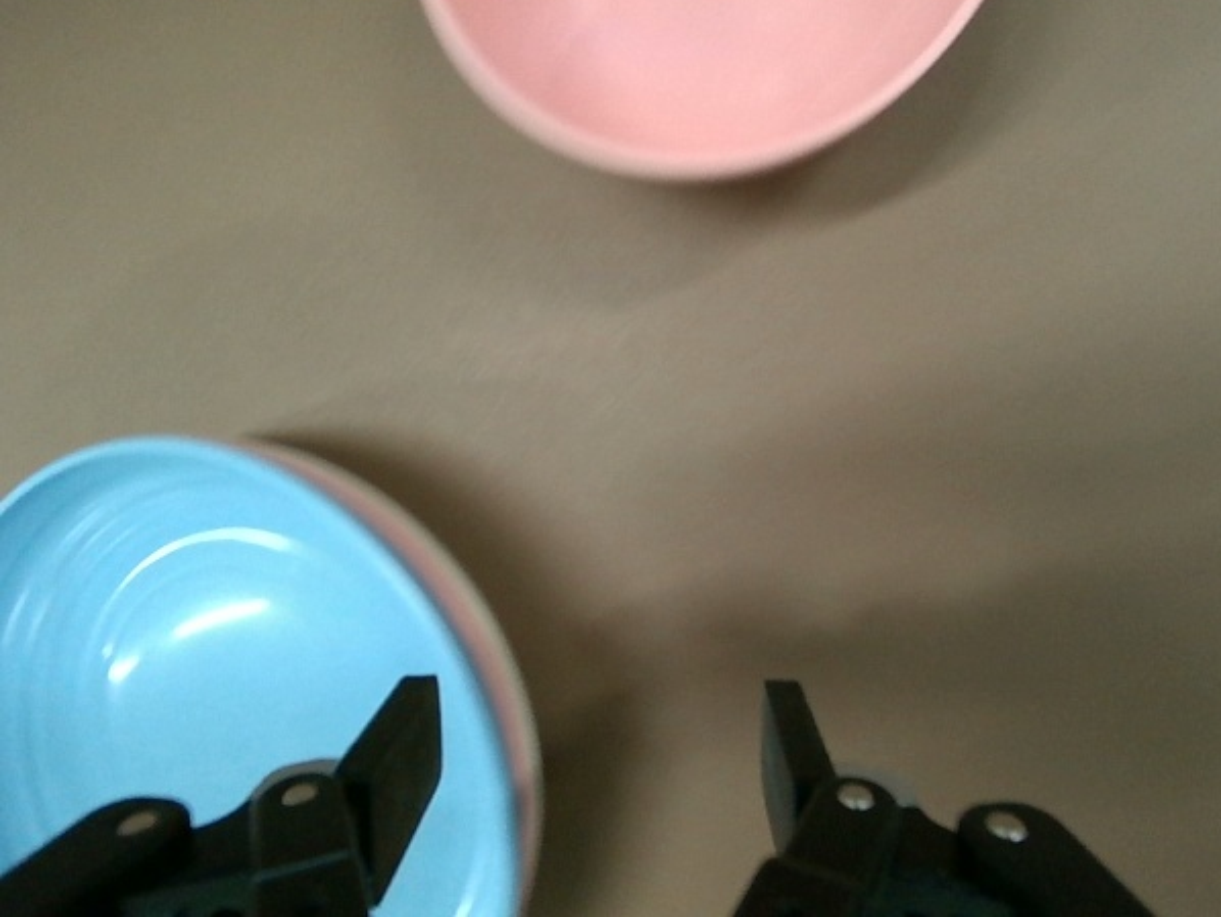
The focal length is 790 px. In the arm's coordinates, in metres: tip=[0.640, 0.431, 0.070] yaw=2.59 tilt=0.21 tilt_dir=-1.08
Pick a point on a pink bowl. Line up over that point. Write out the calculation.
Pink bowl: at (715, 58)
Going straight down, the gripper lands at: (663, 627)
Gap right in the image ≈ 0.019 m
Gap up in the image ≈ 0.161 m
Image right, in the arm's axes = (cos(yaw), sin(yaw)) = (cos(2.59), sin(2.59)) = (-0.852, 0.524)
Image up, in the arm's axes = (-sin(yaw), cos(yaw)) = (-0.524, -0.852)
Move = gap right · image right + gap up · image up = 0.019 · (-0.852, 0.524) + 0.161 · (-0.524, -0.852) = (-0.101, -0.127) m
New position = tip + move = (0.640, 0.431) + (-0.101, -0.127) = (0.539, 0.304) m
Distance to move = √((-0.101)² + (-0.127)²) = 0.162 m
Lined up before moving (within 0.02 m)? 0.162 ≥ 0.02, so no
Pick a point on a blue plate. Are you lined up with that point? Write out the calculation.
Blue plate: at (207, 625)
Going straight down, the gripper lands at: (663, 627)
Gap right in the image ≈ -0.139 m
Gap up in the image ≈ 0.001 m
Image right, in the arm's axes = (cos(yaw), sin(yaw)) = (cos(2.59), sin(2.59)) = (-0.852, 0.524)
Image up, in the arm's axes = (-sin(yaw), cos(yaw)) = (-0.524, -0.852)
Move = gap right · image right + gap up · image up = -0.139 · (-0.852, 0.524) + 0.001 · (-0.524, -0.852) = (0.118, -0.074) m
New position = tip + move = (0.640, 0.431) + (0.118, -0.074) = (0.758, 0.357) m
Distance to move = √(0.118² + (-0.074)²) = 0.139 m
Lined up (within 0.02 m)? 0.139 ≥ 0.02, so no
